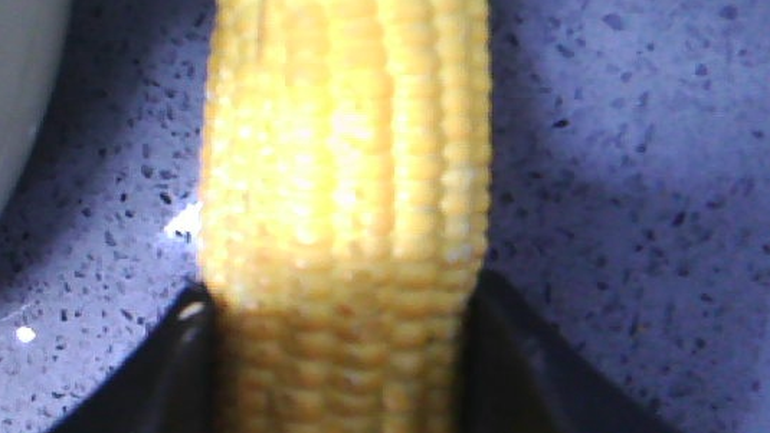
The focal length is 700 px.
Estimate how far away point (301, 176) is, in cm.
8.9
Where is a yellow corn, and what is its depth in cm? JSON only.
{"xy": [347, 134], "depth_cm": 8.8}
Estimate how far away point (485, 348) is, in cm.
9.0
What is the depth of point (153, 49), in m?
0.13
